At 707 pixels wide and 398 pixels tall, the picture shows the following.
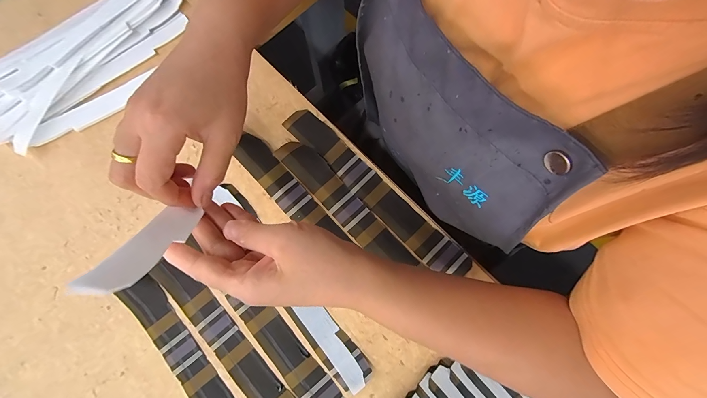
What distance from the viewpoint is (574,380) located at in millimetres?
206

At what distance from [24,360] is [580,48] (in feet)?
1.766

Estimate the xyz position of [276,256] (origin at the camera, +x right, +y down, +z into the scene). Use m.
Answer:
(-0.046, 0.034, 0.180)

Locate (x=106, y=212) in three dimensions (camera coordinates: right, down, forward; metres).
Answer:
(-0.280, 0.016, 0.341)

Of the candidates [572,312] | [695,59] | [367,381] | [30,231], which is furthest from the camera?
[30,231]

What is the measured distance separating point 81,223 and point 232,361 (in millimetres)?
230

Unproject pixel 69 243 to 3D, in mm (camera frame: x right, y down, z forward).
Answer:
(-315, 49, 333)

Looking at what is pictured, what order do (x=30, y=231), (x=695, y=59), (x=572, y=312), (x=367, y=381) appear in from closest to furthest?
(x=695, y=59) < (x=572, y=312) < (x=367, y=381) < (x=30, y=231)

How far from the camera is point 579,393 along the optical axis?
0.206 meters

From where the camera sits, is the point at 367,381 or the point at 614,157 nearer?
the point at 614,157

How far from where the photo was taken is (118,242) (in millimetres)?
336

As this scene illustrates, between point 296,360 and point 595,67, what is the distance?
1.102 feet

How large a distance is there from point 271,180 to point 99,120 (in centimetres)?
22.3

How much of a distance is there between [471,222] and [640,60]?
5.60 inches

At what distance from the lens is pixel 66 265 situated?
33.0cm

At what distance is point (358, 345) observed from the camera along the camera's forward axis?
12.34 inches

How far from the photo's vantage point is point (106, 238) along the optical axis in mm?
336

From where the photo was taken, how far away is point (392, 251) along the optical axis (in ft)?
1.097

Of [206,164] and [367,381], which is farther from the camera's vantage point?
[367,381]

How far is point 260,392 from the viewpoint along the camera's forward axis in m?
0.303

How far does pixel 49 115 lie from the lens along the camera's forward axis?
0.354 metres

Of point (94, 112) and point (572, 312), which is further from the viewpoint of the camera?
point (94, 112)

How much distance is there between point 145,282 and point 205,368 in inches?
4.48
